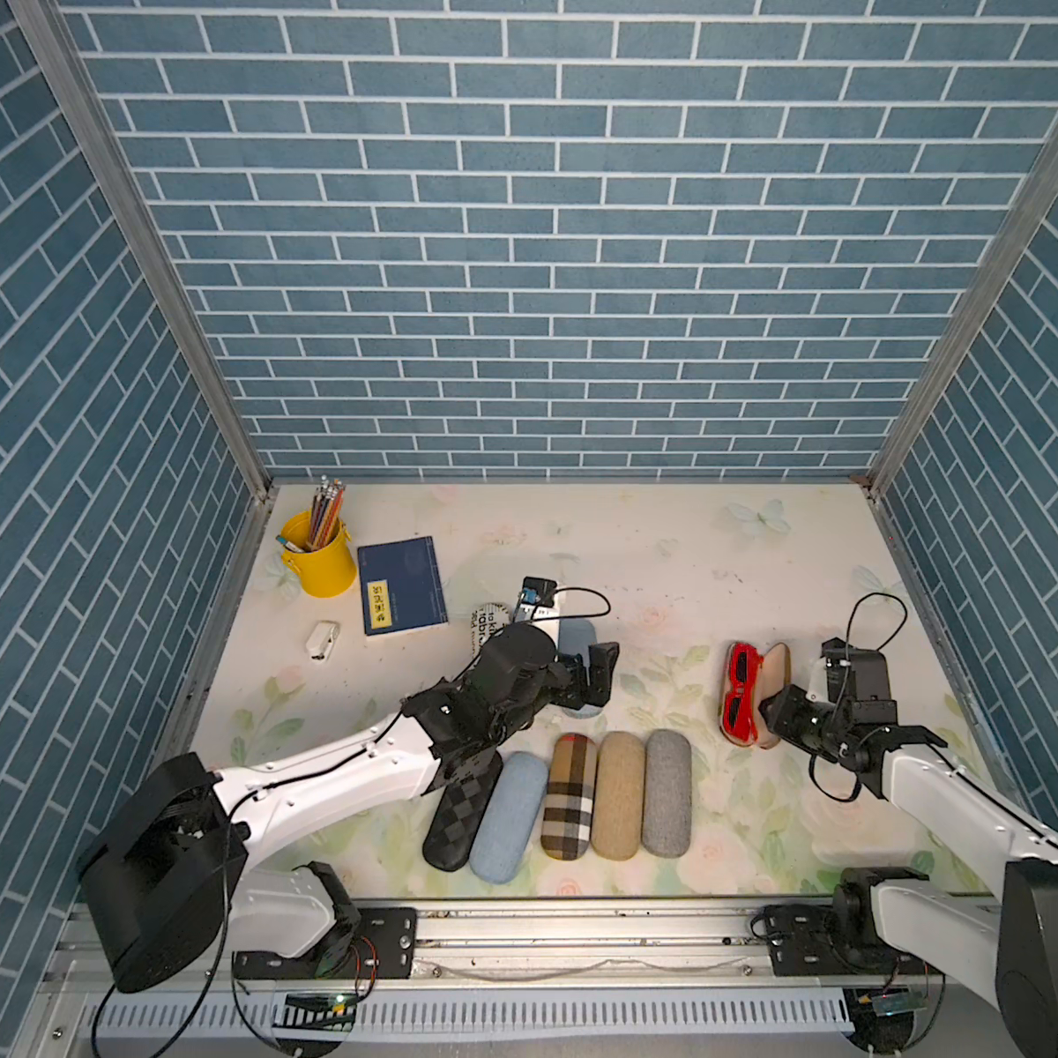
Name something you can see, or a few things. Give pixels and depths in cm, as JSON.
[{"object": "plaid beige glasses case", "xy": [569, 800], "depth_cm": 82.3}, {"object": "grey case tortoise sunglasses", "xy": [667, 753], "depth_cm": 86.8}, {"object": "beige case purple glasses", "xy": [620, 805], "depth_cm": 82.0}, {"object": "dark blue book", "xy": [403, 585], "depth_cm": 107.5}, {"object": "yellow pencil cup", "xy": [326, 569], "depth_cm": 100.4}, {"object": "coloured pencils bundle", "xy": [325, 504], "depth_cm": 98.2}]
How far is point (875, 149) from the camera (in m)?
0.826
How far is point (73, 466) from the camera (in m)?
0.779
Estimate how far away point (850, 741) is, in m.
0.665
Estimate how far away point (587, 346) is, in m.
1.040
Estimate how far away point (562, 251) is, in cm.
92.3
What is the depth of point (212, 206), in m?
0.876
